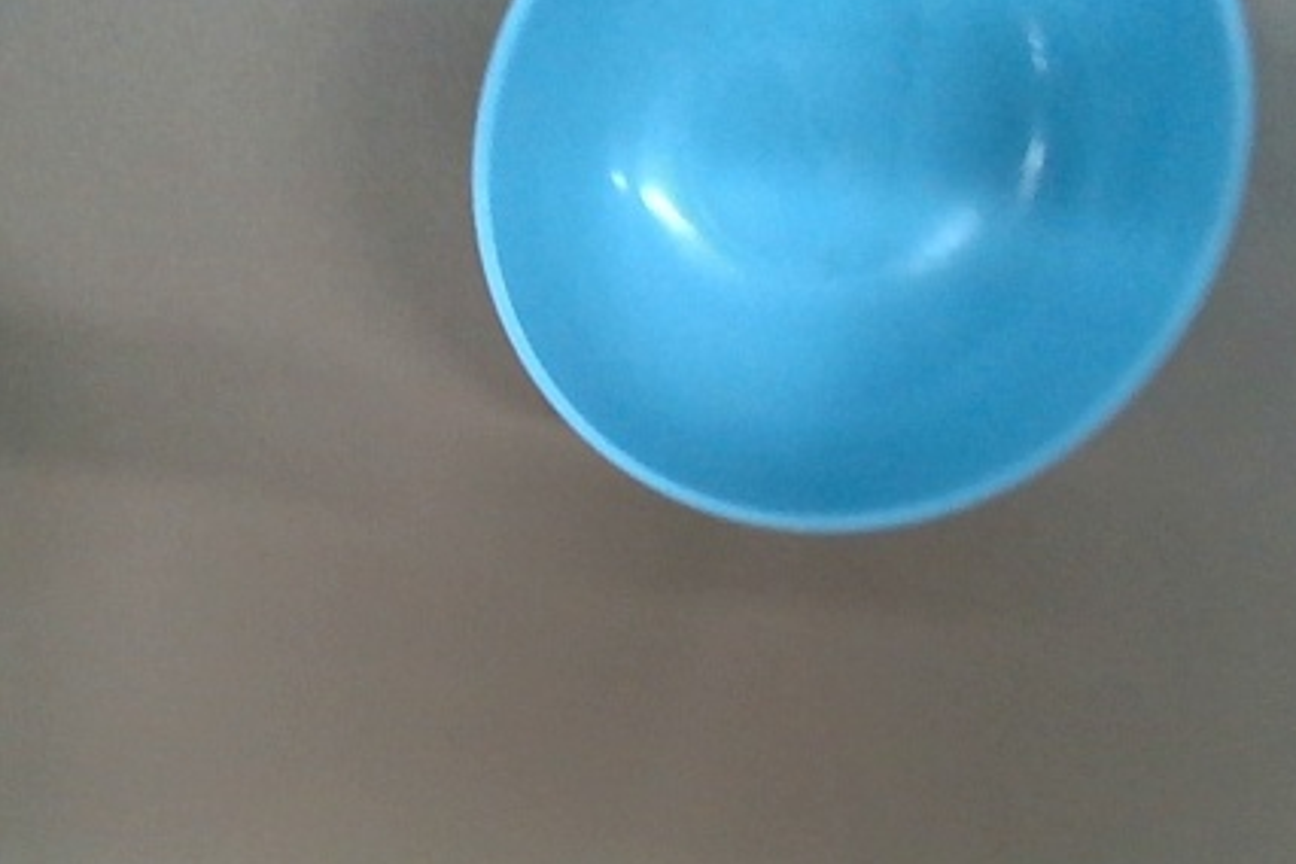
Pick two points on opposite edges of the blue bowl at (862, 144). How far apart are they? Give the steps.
Physical size ≈ 13.4 cm
Edge pixels: (476, 156), (1245, 156)
Size in the image = 1245 − 476 = 769 px
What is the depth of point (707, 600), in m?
0.313
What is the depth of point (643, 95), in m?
0.244
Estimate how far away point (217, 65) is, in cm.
25.6
